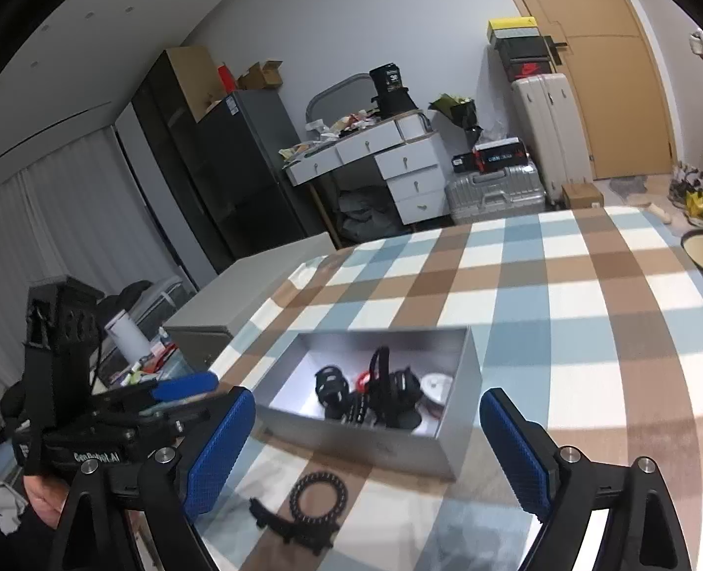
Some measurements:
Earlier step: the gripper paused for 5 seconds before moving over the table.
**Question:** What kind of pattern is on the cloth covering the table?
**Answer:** It has a checked pattern of blue, brown and white.

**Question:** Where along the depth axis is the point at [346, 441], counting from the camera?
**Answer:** approx. 7.7in

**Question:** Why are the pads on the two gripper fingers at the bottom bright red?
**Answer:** They're blue, not red

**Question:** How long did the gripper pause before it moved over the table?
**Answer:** 5 seconds

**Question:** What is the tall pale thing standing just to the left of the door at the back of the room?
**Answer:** A suitcase

